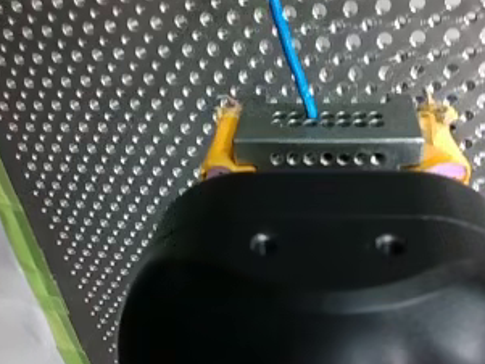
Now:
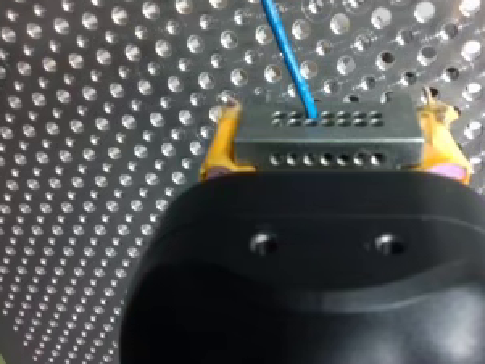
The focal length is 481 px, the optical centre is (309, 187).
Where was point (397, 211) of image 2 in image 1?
on the gripper
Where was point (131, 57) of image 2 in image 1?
hidden
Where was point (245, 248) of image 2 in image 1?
on the gripper
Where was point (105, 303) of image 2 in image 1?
hidden
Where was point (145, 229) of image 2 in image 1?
hidden
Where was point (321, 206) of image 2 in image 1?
on the gripper
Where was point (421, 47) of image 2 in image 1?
hidden
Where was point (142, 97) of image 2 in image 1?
hidden
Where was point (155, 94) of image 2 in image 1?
hidden
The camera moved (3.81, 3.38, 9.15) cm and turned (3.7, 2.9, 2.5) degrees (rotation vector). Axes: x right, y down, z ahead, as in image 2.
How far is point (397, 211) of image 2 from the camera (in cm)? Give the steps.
In image 1: it moves with the camera, so can't triangulate
Estimated depth: about 8.5 cm
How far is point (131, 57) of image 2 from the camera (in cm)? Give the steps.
In image 1: hidden, so can't triangulate
Estimated depth: about 27.7 cm
